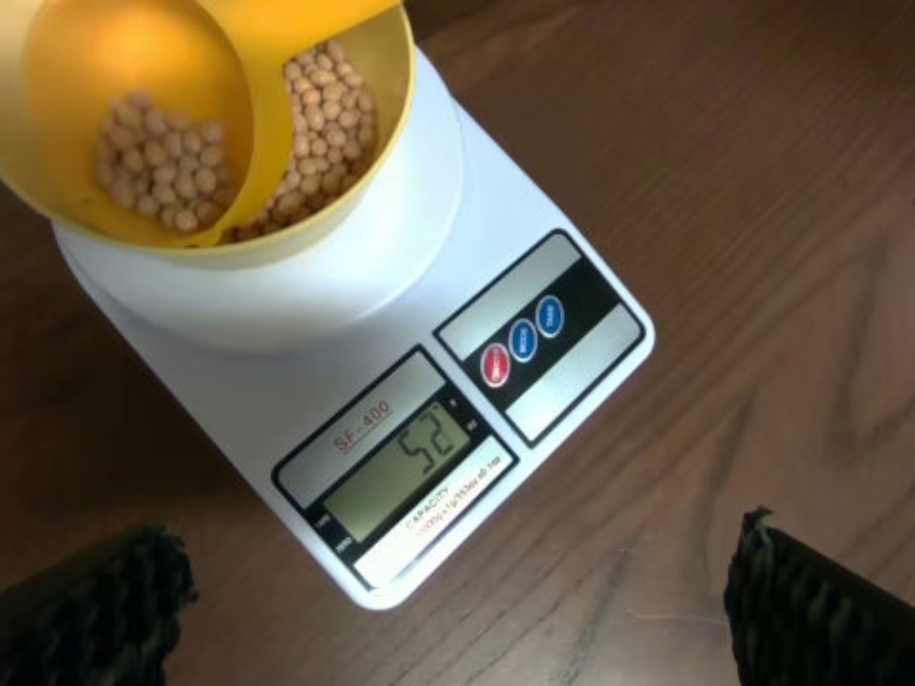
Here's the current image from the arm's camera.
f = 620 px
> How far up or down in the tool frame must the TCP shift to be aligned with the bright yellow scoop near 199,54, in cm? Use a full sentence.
The up/down move of the end effector in its own frame that lines it up with the bright yellow scoop near 199,54 is 6.9 cm up.
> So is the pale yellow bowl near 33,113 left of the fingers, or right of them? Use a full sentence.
Compared with the jaws, the pale yellow bowl near 33,113 is off to the left.
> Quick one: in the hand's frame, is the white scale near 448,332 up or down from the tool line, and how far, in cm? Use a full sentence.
The up/down move of the end effector in its own frame that lines it up with the white scale near 448,332 is 2.3 cm down.
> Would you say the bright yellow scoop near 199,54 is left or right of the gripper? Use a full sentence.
From the hand's current position, the bright yellow scoop near 199,54 is to the left.
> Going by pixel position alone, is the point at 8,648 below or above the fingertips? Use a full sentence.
In the picture, the point at 8,648 is below the fingertips.
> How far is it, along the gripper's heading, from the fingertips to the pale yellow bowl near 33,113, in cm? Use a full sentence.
Along the gripper's pointing direction, the pale yellow bowl near 33,113 lies ahead of the fingertips by 11.2 cm.
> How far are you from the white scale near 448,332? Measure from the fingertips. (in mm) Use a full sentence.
The white scale near 448,332 lies roughly 136 mm from the fingertips.
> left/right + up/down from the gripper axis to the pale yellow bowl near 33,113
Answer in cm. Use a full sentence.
The alignment correction needed for the pale yellow bowl near 33,113 in the end effector's frame is 12.1 cm left and 5.5 cm up.
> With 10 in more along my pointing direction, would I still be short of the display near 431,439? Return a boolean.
false
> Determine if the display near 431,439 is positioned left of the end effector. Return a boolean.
true
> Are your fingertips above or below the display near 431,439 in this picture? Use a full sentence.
In the picture, the fingertips are below the display near 431,439.
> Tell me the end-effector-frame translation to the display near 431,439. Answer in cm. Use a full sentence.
Using the gripper's own axes, the move from the fingertips to the display near 431,439 is 1.1 cm left, 5.3 cm down and 11.0 cm forward.
